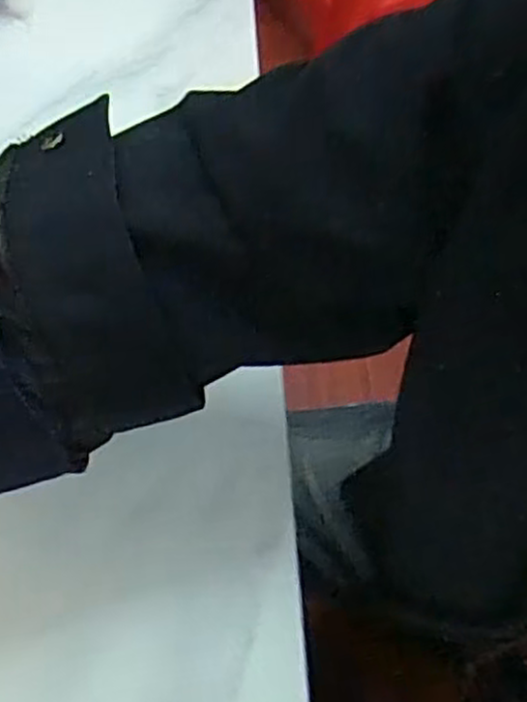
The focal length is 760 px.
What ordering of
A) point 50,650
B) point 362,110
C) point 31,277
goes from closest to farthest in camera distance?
point 31,277 < point 362,110 < point 50,650

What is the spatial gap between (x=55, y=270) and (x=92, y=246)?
1.6 centimetres

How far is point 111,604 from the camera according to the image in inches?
14.60

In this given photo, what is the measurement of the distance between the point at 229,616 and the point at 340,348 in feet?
0.49

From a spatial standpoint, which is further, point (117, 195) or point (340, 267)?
point (340, 267)

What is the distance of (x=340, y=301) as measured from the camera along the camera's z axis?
317mm

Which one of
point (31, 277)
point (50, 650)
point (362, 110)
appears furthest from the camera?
point (50, 650)

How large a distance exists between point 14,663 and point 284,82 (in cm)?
28.7

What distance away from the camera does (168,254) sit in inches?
11.07

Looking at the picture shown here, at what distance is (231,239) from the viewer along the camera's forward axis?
28.9 centimetres

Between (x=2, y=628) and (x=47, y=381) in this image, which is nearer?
(x=47, y=381)

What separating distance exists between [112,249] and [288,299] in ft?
0.25

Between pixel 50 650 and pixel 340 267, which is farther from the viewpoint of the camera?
pixel 50 650

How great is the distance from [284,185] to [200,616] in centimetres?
21.2

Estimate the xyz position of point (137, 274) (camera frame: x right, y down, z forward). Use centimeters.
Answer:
(-4.7, -2.9, 27.9)

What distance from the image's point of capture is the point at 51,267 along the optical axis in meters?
0.27

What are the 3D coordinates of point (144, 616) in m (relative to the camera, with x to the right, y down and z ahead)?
(-0.058, 0.128, 0.371)

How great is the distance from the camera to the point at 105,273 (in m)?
0.27

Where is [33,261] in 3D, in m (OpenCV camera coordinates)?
(-0.083, -0.032, 0.264)

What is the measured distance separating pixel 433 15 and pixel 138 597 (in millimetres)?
291

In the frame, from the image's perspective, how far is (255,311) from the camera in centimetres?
30.3

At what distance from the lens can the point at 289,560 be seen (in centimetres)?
38.6

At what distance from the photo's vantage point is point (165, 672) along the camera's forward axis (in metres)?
0.36
